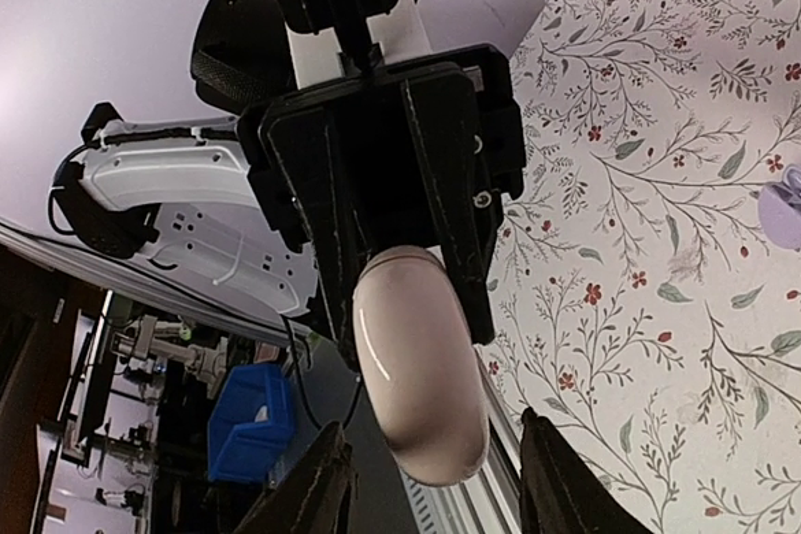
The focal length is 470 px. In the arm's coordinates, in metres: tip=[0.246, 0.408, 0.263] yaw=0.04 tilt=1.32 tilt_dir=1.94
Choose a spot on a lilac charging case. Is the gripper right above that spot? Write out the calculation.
Lilac charging case: at (797, 204)
Going straight down, the gripper lands at: (435, 441)
Offset right in the image ≈ 0.084 m
Offset up in the image ≈ 0.125 m
Image right, in the arm's axes = (cos(yaw), sin(yaw)) = (cos(0.04), sin(0.04)) = (0.999, 0.040)
Image up, in the arm's axes = (-sin(yaw), cos(yaw)) = (-0.040, 0.999)
Move = offset right * image right + offset up * image up = 0.084 * (0.999, 0.040) + 0.125 * (-0.040, 0.999) = (0.079, 0.128) m
Goal = tip + move = (0.246, 0.408) + (0.079, 0.128) = (0.325, 0.536) m
Distance to move = sqrt(0.079^2 + 0.128^2) = 0.150 m
Lined up (within 0.02 m)? 0.150 >= 0.02, so no
